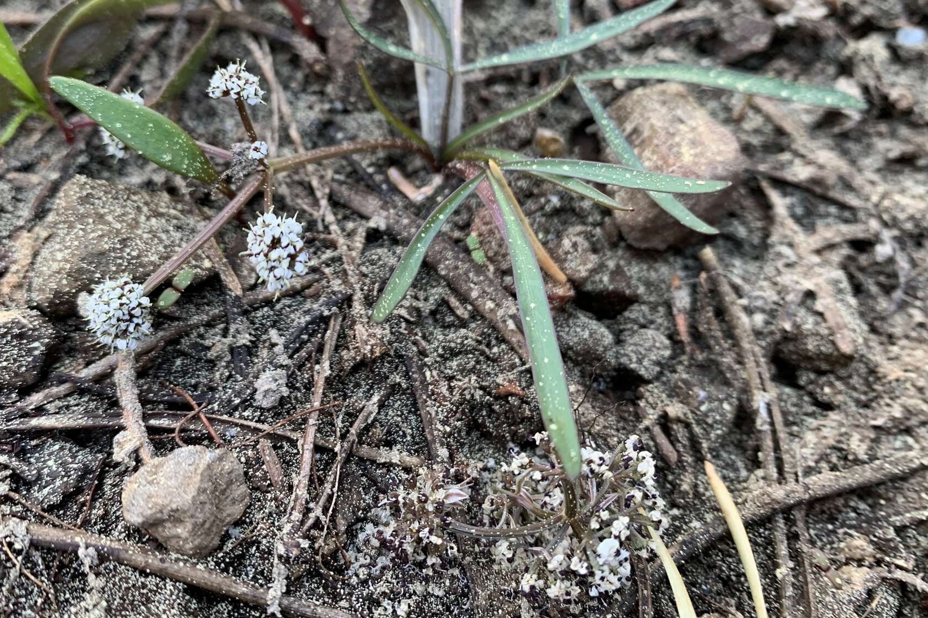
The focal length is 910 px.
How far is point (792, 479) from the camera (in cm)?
13.5
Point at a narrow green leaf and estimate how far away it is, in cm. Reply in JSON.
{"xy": [541, 340], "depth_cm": 12.0}
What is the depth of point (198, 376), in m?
0.135
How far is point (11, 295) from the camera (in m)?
0.136
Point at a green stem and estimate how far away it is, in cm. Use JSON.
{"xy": [346, 151], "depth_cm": 14.9}
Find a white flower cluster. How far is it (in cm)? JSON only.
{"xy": [599, 515], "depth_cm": 12.3}
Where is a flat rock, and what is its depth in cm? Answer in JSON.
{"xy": [106, 241], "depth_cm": 13.6}
